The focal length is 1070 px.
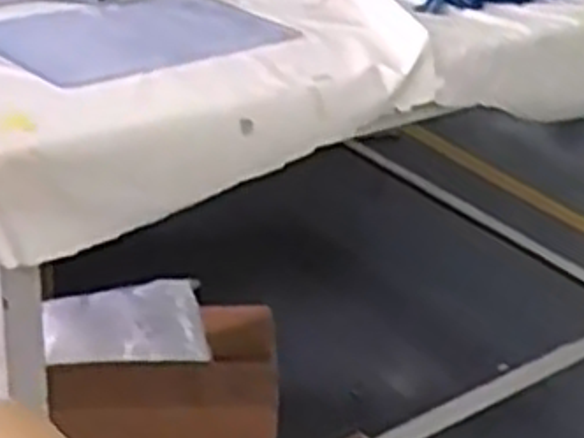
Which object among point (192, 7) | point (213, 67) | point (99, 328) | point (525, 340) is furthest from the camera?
point (525, 340)

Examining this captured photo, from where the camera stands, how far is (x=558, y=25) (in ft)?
4.538

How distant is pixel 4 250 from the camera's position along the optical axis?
3.194 ft

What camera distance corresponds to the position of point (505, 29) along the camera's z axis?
1373mm

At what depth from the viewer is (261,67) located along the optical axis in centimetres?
116.2

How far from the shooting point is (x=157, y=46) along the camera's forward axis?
1.341 m

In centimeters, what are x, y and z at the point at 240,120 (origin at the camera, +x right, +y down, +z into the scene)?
(-5.1, -9.8, 107.2)

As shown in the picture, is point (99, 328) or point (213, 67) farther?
point (99, 328)

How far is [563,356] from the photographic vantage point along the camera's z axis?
6.377ft

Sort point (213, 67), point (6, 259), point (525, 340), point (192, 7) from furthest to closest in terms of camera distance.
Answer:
point (525, 340)
point (192, 7)
point (213, 67)
point (6, 259)

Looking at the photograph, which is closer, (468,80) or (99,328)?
(468,80)

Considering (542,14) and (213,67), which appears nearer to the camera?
(213,67)

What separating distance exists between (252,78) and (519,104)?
46.5cm

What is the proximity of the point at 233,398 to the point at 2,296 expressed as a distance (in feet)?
1.962

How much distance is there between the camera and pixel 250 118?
1081 mm

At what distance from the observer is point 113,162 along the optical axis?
100.6 centimetres

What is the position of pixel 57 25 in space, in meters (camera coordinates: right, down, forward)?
(-0.281, -0.233, 1.316)

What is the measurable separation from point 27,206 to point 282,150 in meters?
0.273

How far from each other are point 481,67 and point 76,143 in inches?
21.96

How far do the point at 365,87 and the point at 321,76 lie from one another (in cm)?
5.3

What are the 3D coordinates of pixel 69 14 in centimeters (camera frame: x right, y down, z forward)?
(-26.9, -24.8, 132.8)

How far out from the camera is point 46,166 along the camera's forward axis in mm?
970

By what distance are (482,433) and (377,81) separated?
0.804m
